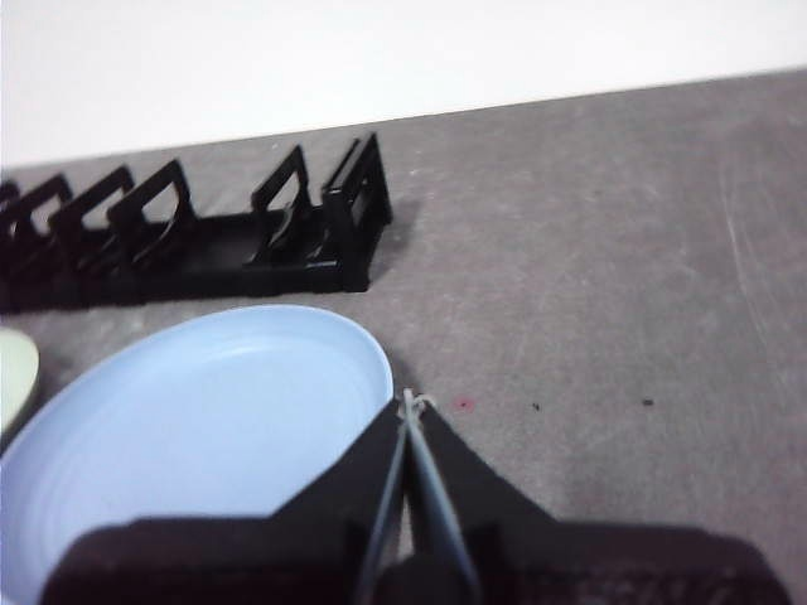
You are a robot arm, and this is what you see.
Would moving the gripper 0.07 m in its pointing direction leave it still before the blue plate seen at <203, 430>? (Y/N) Y
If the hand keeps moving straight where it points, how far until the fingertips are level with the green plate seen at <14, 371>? About 0.22 m along the axis.
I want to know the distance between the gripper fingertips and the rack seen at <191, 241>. Roughly 0.44 m.
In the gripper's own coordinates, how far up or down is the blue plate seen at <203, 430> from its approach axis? Move 0.11 m down.
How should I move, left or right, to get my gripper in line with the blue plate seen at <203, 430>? Left!
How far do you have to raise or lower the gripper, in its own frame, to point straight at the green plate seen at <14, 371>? Go 0.11 m down.
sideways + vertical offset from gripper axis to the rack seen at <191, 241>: Move 0.20 m left and 0.06 m down.
